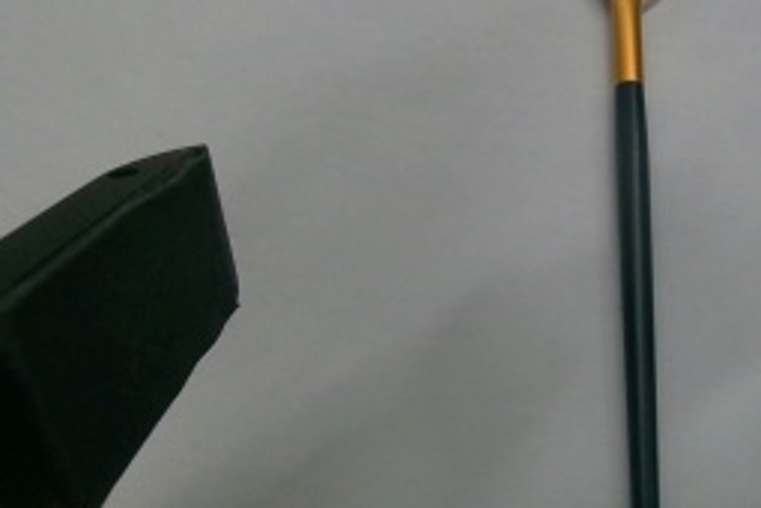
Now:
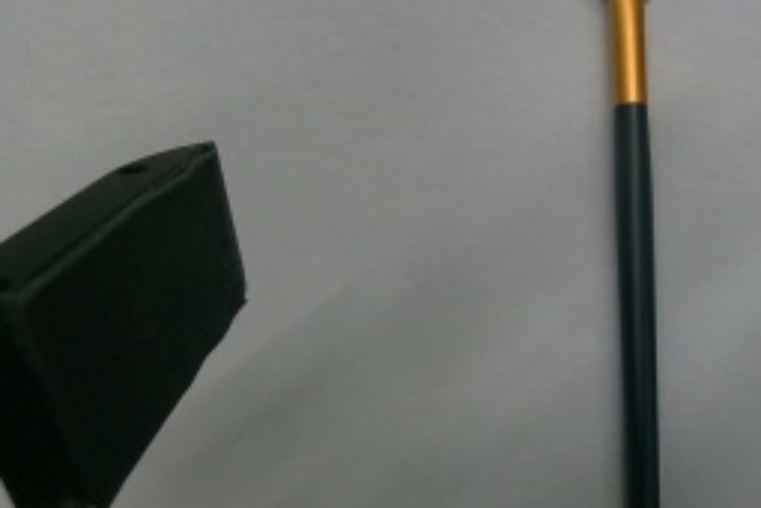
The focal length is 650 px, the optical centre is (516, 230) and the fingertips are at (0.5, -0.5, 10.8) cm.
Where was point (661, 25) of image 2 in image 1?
[657, 30]
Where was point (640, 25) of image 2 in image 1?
[637, 28]
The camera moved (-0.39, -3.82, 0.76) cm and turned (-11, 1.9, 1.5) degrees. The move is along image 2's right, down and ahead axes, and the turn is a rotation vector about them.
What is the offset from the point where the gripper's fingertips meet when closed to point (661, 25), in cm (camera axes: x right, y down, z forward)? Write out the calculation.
In image 1: (657, 30)
Lens distortion: small
With the camera's turn undone = (657, 30) rotated by (11, -1.9, -1.5) degrees = (638, -119)
Disparity in y = -119 - 25 = -144 px
Pixels from centre = -119 - 230 = -349 px
Depth = (focal length × move down - pixels from centre × move ahead) / disparity = (650 × (-3.82) - (-349) × 0.76) / (-144) = (-2483 - (-265.24)) / (-144) = -2217.76 / (-144) = 15.4 cm
Right of the camera = (x - centre x) × depth / focal length = (661 - 516) × 15.4 / 650 = 3.4 cm
Down from the camera = (y - centre y) × depth / focal length = (25 - 230) × 15.4 / 650 = -4.9 cm
From the fingertips = (right, down, depth) - fingertips = (3.4, -4.9, 15.4) - (0.5, -0.5, 10.8) = (2.9, -4.4, 4.6) cm
Would the fingertips close on that exact spot? no
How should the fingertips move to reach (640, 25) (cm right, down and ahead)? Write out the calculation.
In image 1: (637, 28)
Lens distortion: small
With the camera's turn undone = (637, 28) rotated by (11, -1.9, -1.5) degrees = (617, -121)
Disparity in y = -121 - 25 = -146 px
Pixels from centre = -121 - 230 = -351 px
Depth = (focal length × move down - pixels from centre × move ahead) / disparity = (650 × (-3.82) - (-351) × 0.76) / (-146) = (-2483 - (-266.76)) / (-146) = -2216.24 / (-146) = 15.2 cm
Right of the camera = (x - centre x) × depth / focal length = (640 - 516) × 15.2 / 650 = 2.9 cm
Down from the camera = (y - centre y) × depth / focal length = (25 - 230) × 15.2 / 650 = -4.8 cm
From the fingertips = (right, down, depth) - fingertips = (2.9, -4.8, 15.2) - (0.5, -0.5, 10.8) = (2.4, -4.3, 4.4) cm
Would the fingertips close on that exact spot? no
